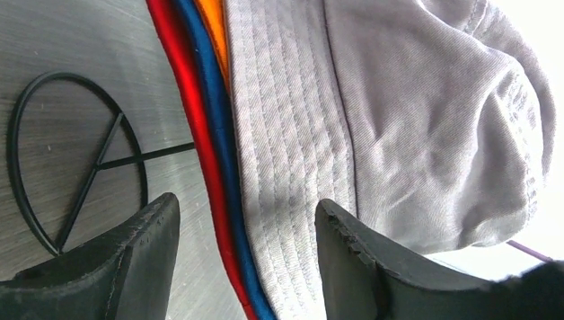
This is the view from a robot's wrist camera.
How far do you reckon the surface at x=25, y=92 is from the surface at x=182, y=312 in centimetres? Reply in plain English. The estimated distance from the surface at x=182, y=312 to the surface at x=25, y=92 is 23.4 centimetres.
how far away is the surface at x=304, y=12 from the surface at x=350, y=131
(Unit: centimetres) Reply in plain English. The estimated distance from the surface at x=304, y=12 to the surface at x=350, y=131 is 5.5 centimetres.
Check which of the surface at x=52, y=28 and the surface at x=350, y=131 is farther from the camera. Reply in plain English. Comparing the surface at x=350, y=131 and the surface at x=52, y=28, the more distant object is the surface at x=52, y=28.
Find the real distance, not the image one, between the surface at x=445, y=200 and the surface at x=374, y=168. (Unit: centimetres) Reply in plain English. The surface at x=445, y=200 and the surface at x=374, y=168 sit about 4.2 centimetres from each other.
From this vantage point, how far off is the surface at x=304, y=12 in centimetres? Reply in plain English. The surface at x=304, y=12 appears at a camera distance of 16.6 centimetres.
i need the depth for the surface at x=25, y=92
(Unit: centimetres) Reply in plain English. The image puts the surface at x=25, y=92 at a depth of 21.7 centimetres.
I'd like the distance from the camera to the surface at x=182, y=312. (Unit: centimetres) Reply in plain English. Looking through the camera, the surface at x=182, y=312 is about 35.2 centimetres away.
